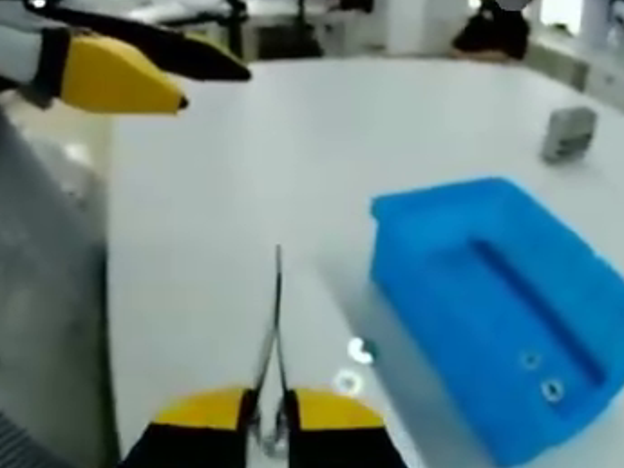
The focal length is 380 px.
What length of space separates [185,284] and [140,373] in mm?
69

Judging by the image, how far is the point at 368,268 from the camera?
0.839 feet

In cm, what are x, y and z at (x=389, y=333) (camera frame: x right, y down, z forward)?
(4.5, 5.7, 21.2)

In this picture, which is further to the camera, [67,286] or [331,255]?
[331,255]

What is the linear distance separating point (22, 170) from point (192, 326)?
0.475 ft

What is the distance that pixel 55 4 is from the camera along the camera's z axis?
149 millimetres

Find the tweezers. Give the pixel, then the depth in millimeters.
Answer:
(274, 317), 216 millimeters

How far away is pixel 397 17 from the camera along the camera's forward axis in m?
3.496

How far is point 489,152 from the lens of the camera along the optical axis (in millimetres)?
426

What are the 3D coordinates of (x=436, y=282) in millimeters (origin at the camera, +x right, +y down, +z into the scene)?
(61, 24, 179)

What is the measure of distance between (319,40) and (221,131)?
1.996 m

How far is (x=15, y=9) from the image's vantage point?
111 millimetres

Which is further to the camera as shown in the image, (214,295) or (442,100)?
(442,100)

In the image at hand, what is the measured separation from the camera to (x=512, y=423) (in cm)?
13.3

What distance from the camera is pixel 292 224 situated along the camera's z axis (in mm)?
289

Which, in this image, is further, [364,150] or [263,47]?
[263,47]

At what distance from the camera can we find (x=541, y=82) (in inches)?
33.65

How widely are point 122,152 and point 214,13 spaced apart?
469mm
